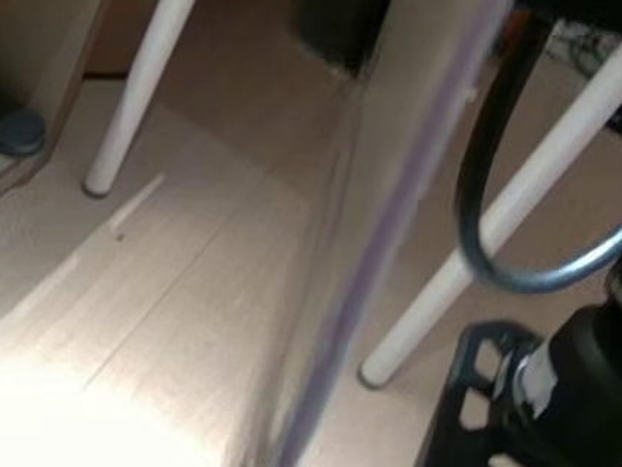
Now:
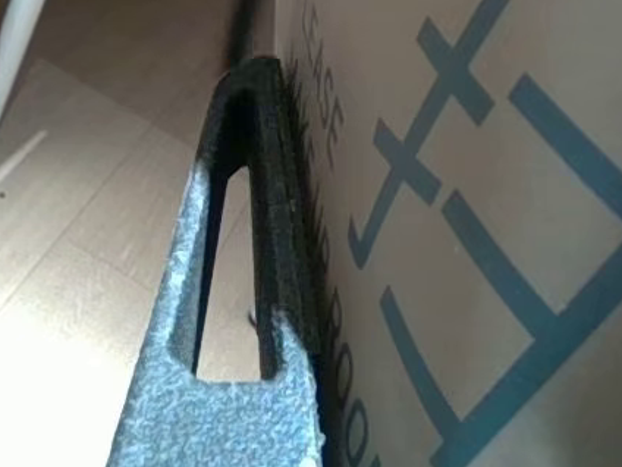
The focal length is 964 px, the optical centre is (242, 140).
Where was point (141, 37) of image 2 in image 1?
[259, 86]
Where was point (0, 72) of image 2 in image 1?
[126, 119]
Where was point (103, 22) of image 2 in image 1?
[223, 71]
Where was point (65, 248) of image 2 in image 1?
[179, 294]
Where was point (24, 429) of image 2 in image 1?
out of view
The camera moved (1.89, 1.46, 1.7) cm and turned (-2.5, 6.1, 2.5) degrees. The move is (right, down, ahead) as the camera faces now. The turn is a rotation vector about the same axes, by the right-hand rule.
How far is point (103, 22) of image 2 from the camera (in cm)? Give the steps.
In image 1: (223, 71)
Lens distortion: small
With the camera's turn undone = (223, 71) rotated by (2.5, -6.1, -2.5) degrees = (115, 31)
Shift in x = 115 - 103 = 12 px
Pixels from centre = 115 - 242 = -127 px
Depth = (focal length × move right - pixels from centre × move ahead) / shift = (964 × 1.89 - (-127) × 1.7) / 12 = (1821.96 - (-215.9)) / 12 = 2037.86 / 12 = 169.8 cm
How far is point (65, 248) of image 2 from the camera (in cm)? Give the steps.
In image 1: (179, 294)
Lens distortion: small
With the camera's turn undone = (179, 294) rotated by (2.5, -6.1, -2.5) degrees = (81, 258)
Shift in x = 81 - 65 = 16 px
Pixels from centre = 81 - 242 = -161 px
Depth = (focal length × move right - pixels from centre × move ahead) / shift = (964 × 1.89 - (-161) × 1.7) / 16 = (1821.96 - (-273.7)) / 16 = 2095.66 / 16 = 131.0 cm
